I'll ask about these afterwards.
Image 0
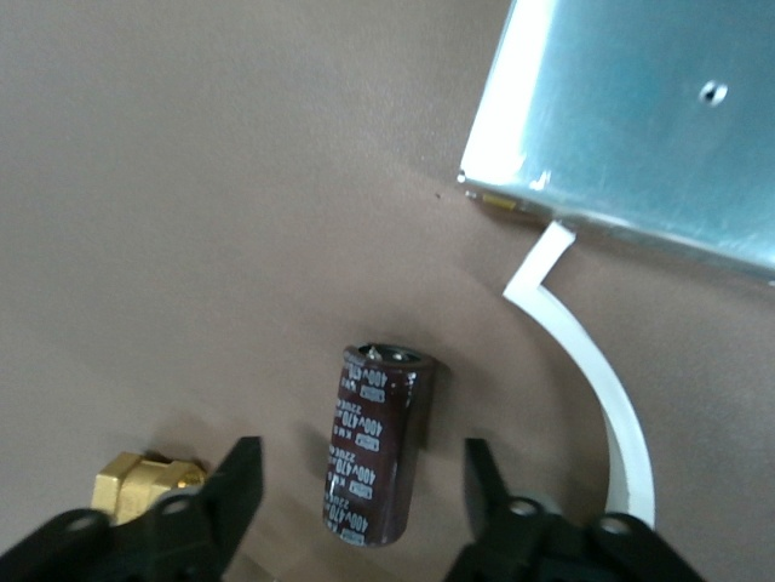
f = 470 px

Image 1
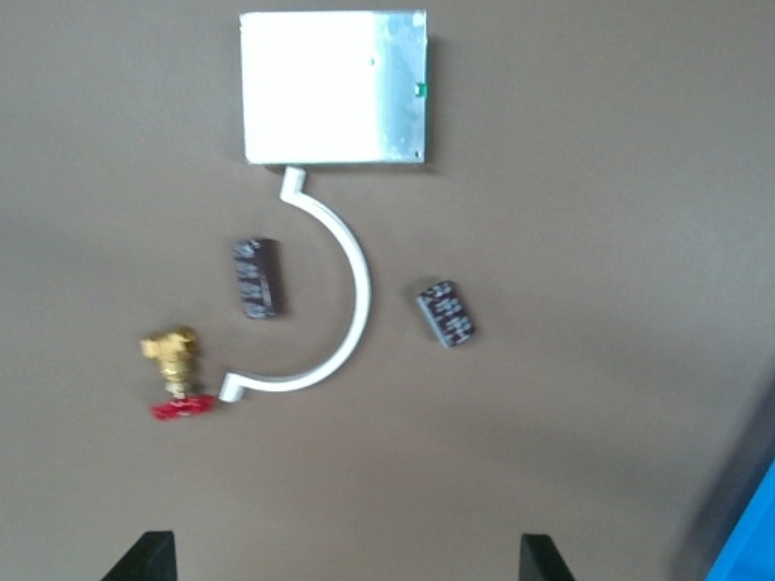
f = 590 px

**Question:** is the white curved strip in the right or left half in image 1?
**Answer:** Left

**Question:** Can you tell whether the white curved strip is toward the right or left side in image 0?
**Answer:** Right

